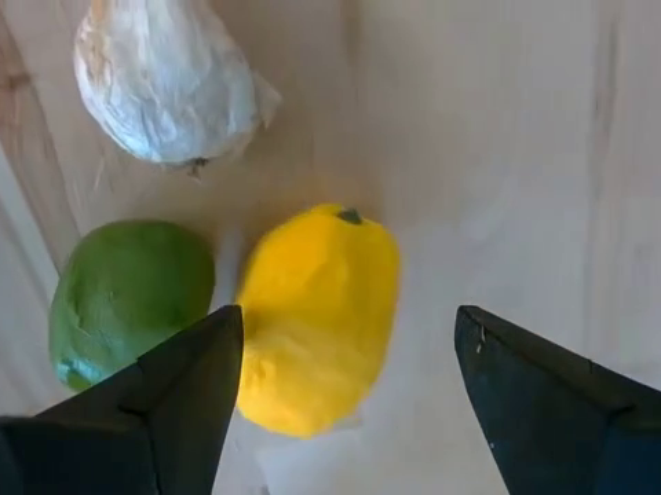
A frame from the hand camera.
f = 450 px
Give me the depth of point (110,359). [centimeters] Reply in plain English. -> Looking through the camera, point (110,359) is about 11.0 cm away.
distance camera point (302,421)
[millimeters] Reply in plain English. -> Point (302,421) has a depth from the camera of 114 mm.
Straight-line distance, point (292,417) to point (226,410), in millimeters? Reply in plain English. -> Point (226,410) lies at a distance from point (292,417) of about 28 mm.
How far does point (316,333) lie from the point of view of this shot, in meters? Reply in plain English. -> From the lens, point (316,333) is about 0.108 m away.
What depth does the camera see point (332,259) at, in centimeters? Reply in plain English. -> The distance from the camera to point (332,259) is 11.0 cm.
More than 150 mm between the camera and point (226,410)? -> No
